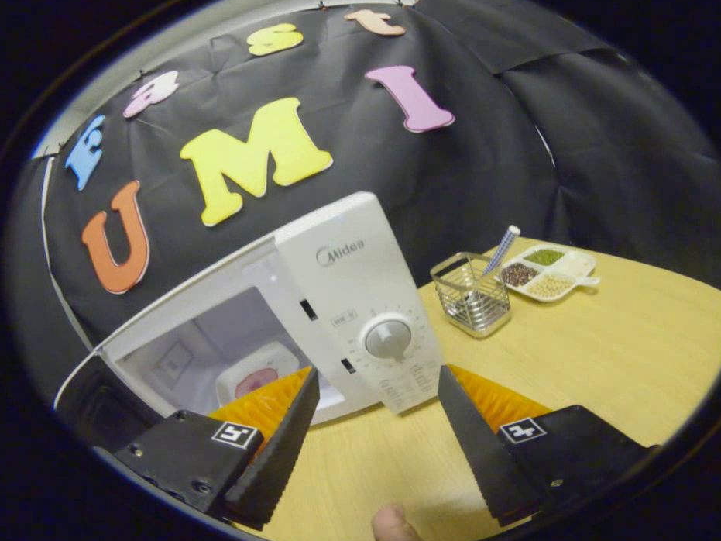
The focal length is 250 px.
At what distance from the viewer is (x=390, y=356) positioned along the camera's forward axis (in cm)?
19.9

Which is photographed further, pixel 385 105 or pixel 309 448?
pixel 385 105

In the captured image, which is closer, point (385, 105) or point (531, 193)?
point (385, 105)

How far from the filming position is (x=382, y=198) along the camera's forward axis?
22.09 inches

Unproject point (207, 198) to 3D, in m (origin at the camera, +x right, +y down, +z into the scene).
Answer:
(-0.366, -0.197, 0.489)

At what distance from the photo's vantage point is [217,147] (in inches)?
18.43

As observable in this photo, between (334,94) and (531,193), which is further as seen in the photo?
(531,193)

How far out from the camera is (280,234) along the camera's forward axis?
172 mm

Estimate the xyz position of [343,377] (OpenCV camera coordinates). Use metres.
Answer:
(-0.019, 0.131, 0.244)

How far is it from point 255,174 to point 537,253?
2.122 ft

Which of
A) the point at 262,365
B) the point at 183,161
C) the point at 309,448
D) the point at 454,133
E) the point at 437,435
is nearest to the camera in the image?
the point at 437,435

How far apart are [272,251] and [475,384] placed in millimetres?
177

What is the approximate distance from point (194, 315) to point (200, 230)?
41.3 cm

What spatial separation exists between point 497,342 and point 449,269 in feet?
1.159

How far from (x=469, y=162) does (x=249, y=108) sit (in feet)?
2.031

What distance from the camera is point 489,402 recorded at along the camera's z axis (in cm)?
8.7

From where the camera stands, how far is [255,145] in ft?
1.603

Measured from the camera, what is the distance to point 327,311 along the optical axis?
0.182 m

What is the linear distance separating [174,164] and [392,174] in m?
0.567

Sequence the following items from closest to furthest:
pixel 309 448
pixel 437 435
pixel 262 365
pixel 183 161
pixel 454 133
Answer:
1. pixel 437 435
2. pixel 309 448
3. pixel 262 365
4. pixel 183 161
5. pixel 454 133

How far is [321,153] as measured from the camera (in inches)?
20.49

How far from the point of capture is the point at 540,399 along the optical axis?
0.558 ft

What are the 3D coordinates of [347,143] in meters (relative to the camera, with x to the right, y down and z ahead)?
(-0.034, -0.346, 0.523)
